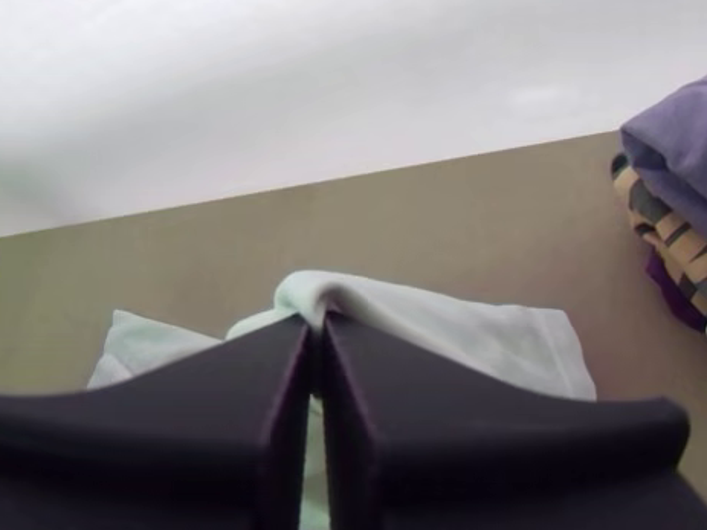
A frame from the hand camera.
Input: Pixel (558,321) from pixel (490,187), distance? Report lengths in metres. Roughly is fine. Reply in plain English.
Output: About 0.13 m.
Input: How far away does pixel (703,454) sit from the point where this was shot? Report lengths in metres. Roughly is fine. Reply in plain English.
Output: Depth: 0.28 m.
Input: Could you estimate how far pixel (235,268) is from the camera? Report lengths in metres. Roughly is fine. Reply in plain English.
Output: Estimated at 0.50 m.
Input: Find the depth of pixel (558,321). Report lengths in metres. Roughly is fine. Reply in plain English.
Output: It's roughly 0.35 m from the lens.
